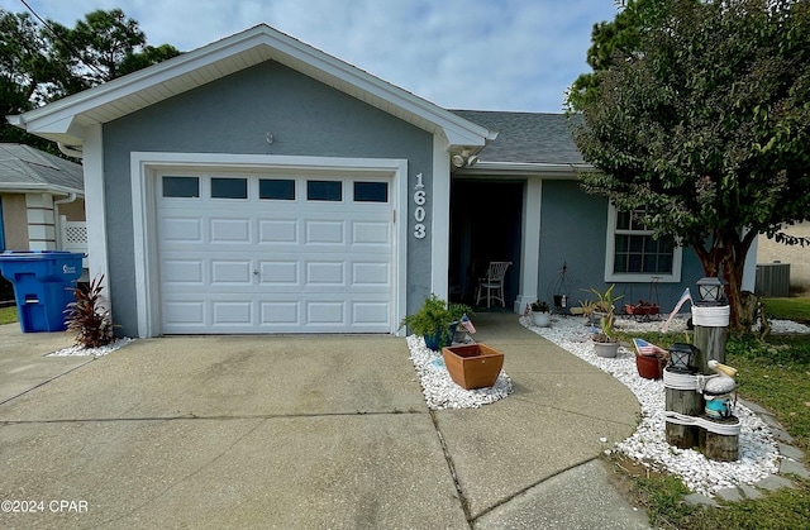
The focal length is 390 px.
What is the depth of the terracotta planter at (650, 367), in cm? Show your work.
Endpoints: (635, 362), (666, 362)
Real size ≈ 31.8 cm
Size in pixels = 666 - 635 = 31 px
Depth = focal length · real size / size in pixels = 390 · 31.8 / 31 = 400.1 cm
